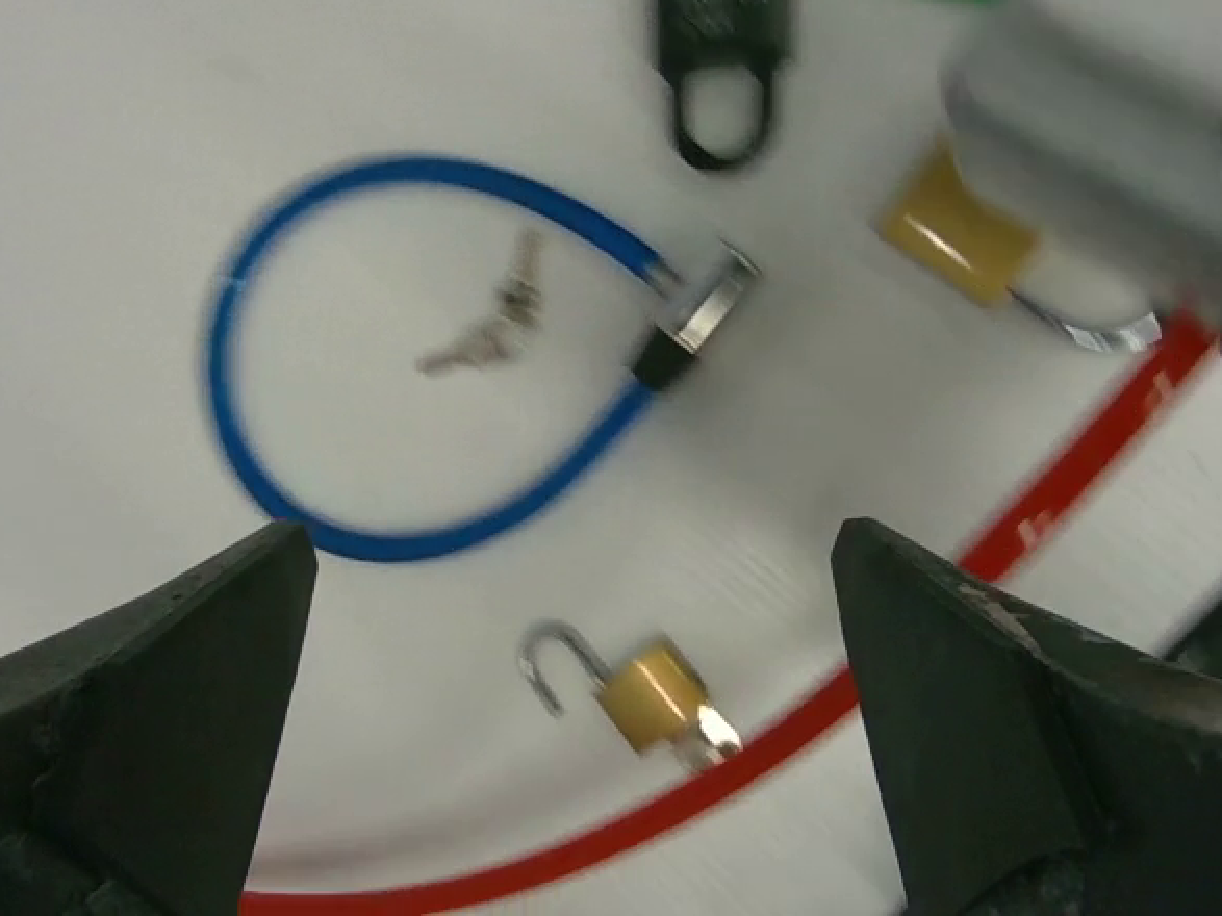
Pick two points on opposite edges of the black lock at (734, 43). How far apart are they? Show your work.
True size ≈ 4.9 cm
Edge pixels: (656, 43), (790, 43)
Size in pixels = 790 - 656 = 134 px
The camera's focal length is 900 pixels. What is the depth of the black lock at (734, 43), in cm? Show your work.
Depth = focal length · true size / size in pixels = 900 · 4.9 / 134 = 32.9 cm
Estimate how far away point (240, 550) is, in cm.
12.8
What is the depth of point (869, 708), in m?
0.131
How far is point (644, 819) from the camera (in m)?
0.347
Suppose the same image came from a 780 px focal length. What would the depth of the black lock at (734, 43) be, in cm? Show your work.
Depth = focal length · true size / size in pixels = 780 · 4.9 / 134 = 28.5 cm
